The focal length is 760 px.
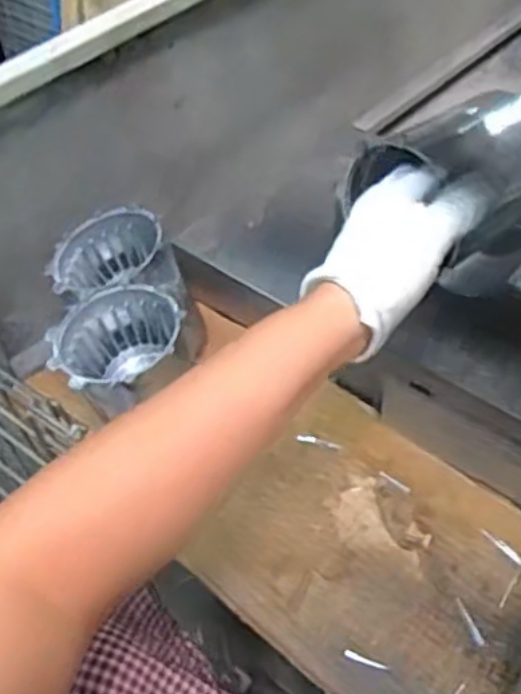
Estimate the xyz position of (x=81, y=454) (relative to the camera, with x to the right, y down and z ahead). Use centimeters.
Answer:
(-8.7, 5.3, 36.8)

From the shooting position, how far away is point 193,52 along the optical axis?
720 millimetres

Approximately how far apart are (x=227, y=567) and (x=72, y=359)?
19.1cm

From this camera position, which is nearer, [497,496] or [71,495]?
[71,495]

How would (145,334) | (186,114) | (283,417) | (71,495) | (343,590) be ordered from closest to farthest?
(71,495) < (283,417) < (343,590) < (145,334) < (186,114)

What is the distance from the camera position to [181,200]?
0.772 metres

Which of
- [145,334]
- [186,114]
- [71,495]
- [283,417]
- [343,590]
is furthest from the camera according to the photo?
[186,114]

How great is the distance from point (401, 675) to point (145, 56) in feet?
1.761

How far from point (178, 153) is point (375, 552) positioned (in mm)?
420

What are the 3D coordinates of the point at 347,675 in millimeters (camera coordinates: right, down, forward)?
(58, 218, 479)

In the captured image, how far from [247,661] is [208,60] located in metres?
0.901

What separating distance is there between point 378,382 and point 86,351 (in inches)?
8.96

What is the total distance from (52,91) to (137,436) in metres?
0.371

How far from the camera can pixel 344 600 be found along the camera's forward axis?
51.8 centimetres

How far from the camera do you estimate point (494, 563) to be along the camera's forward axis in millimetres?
527

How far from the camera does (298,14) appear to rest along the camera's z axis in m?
0.810

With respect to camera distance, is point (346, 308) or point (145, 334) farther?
point (145, 334)

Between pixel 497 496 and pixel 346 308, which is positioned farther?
pixel 497 496

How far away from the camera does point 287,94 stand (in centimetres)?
84.4

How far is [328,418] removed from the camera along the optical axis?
0.633m

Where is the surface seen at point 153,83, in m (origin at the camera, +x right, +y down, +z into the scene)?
(-0.092, -0.223, 0.704)

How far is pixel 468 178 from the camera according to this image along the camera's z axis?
0.453m

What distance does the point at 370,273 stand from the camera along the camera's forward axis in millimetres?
415
